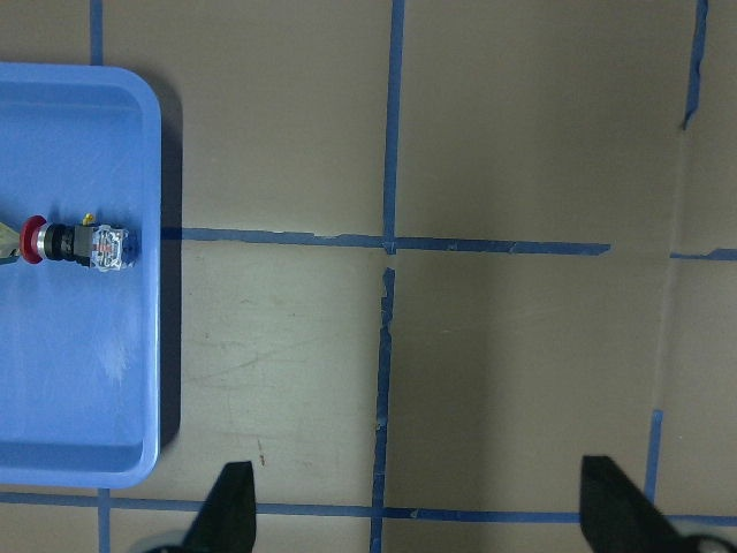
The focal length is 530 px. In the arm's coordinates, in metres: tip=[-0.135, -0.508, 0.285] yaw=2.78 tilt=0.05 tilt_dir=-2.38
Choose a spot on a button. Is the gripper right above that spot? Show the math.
Button: at (75, 242)
Where the gripper would land: (382, 321)
Error right in the picture: about -0.235 m
Error up in the picture: about 0.074 m
Picture right, in the arm's axes = (cos(yaw), sin(yaw)) = (cos(2.78), sin(2.78)) = (-0.935, 0.354)
Picture up, in the arm's axes = (-sin(yaw), cos(yaw)) = (-0.354, -0.935)
Move = error right * picture right + error up * picture up = -0.235 * (-0.935, 0.354) + 0.074 * (-0.354, -0.935) = (0.194, -0.152) m
New position = tip + move = (-0.135, -0.508) + (0.194, -0.152) = (0.059, -0.660) m
Length of the move = sqrt(0.194^2 + (-0.152)^2) = 0.246 m
Lined up (within 0.02 m)? 0.246 >= 0.02, so no
